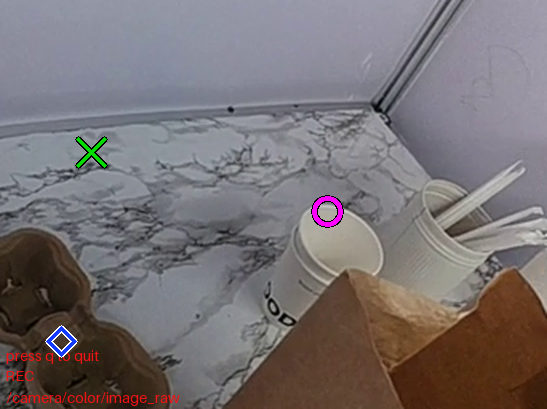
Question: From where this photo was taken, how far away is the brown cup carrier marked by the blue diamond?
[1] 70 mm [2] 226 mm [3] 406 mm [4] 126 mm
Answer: 3

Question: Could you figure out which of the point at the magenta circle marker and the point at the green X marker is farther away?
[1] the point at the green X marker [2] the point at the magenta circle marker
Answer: 1

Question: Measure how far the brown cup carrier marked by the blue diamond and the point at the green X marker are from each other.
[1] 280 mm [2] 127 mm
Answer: 1

